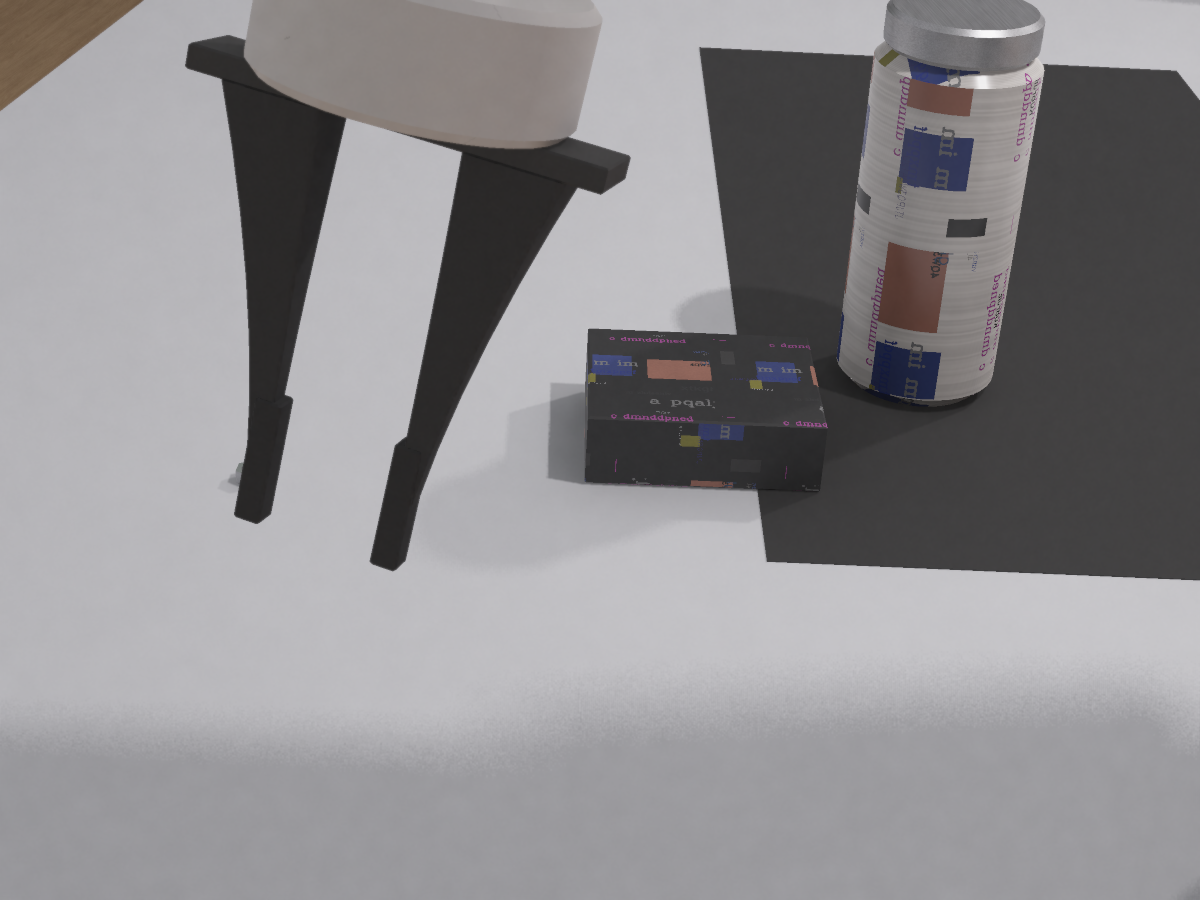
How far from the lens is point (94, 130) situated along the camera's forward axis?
974 millimetres

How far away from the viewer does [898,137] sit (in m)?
0.71

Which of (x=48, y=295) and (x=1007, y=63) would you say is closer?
(x=1007, y=63)

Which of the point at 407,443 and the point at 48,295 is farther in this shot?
the point at 48,295

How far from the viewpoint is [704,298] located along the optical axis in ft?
2.75

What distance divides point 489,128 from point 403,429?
33.5cm

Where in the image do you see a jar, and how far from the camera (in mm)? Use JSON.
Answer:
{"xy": [939, 197], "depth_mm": 710}

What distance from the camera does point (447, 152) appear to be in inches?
38.27

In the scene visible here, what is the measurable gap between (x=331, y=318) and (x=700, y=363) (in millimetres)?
171

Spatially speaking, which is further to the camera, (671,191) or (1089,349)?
(671,191)

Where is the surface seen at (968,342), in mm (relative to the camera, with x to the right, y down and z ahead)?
(142, -41, 742)

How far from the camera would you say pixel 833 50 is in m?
1.15

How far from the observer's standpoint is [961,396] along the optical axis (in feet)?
2.47

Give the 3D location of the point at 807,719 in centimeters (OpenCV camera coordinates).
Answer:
(6.3, 8.1, 58.2)

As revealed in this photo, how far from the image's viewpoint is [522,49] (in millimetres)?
394

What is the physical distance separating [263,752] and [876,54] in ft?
1.14

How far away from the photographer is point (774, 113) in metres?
1.04
